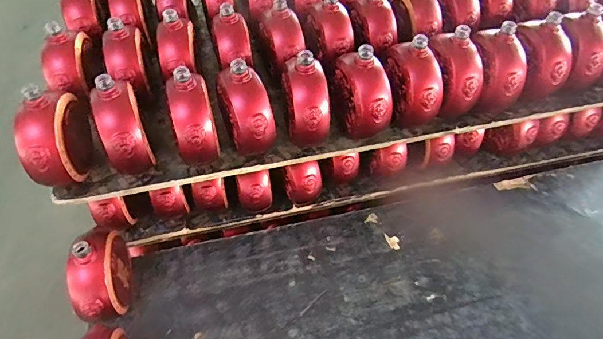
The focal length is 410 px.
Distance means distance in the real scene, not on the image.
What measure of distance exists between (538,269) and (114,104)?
0.755 m

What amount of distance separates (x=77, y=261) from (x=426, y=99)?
22.18 inches

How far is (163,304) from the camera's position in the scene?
0.678 meters

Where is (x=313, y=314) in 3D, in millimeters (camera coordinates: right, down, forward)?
(20, 239, 668)

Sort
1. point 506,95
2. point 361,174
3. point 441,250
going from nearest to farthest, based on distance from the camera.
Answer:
point 506,95
point 441,250
point 361,174

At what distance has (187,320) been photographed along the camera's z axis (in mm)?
660

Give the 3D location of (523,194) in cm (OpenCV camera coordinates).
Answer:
(45.1, 5.2, 82.5)

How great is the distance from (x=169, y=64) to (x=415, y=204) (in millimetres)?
530

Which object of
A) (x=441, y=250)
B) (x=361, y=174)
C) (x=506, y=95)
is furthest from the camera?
(x=361, y=174)

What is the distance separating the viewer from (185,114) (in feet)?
1.885

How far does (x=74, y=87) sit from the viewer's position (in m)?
0.653

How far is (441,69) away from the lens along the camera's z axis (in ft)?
2.131

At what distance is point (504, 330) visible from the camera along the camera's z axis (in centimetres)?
66.7

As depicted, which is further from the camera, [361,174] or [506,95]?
[361,174]

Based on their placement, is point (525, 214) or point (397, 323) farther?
point (525, 214)

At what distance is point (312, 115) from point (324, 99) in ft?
0.106

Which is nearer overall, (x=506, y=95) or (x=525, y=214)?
(x=506, y=95)

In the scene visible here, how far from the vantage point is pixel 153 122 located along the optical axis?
699mm

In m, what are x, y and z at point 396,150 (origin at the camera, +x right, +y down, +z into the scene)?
(0.180, -0.036, 0.769)

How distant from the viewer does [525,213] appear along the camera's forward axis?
80.2 cm

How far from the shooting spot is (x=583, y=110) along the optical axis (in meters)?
0.807

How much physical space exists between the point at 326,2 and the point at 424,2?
185 mm

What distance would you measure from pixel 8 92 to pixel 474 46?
213.6 cm
